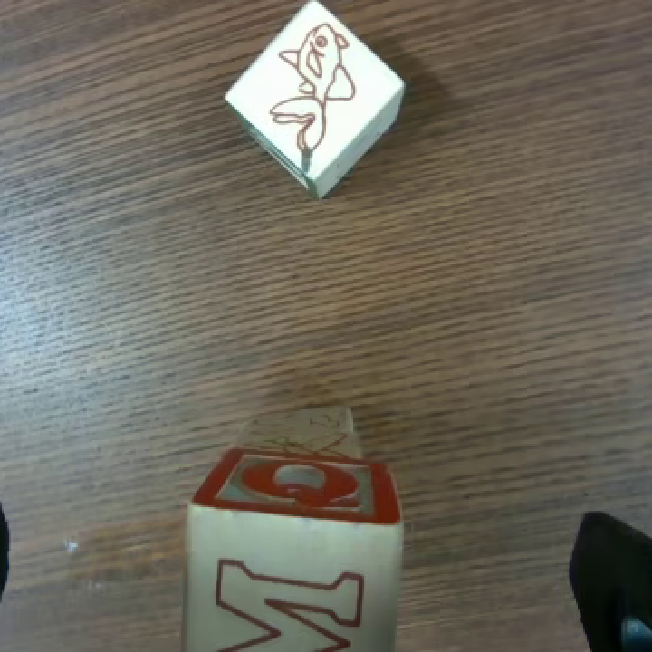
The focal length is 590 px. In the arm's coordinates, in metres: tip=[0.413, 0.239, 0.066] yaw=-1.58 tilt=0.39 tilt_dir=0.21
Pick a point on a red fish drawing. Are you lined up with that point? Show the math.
Red fish drawing: pixel (317, 60)
Where the gripper would land: (288, 540)
Gap right in the image ≈ 0.002 m
Gap up in the image ≈ 0.093 m
Image right, in the arm's axes = (cos(yaw), sin(yaw)) = (cos(-1.58), sin(-1.58)) = (-0.009, -1.000)
Image up, in the arm's axes = (-sin(yaw), cos(yaw)) = (1.000, -0.009)
Move = gap right · image right + gap up · image up = 0.002 · (-0.009, -1.000) + 0.093 · (1.000, -0.009) = (0.093, -0.003) m
New position = tip + move = (0.413, 0.239) + (0.093, -0.003) = (0.506, 0.236) m
Length of the move = √(0.093² + (-0.003)²) = 0.093 m
Lined up (within 0.02 m)? 0.093 ≥ 0.02, so no
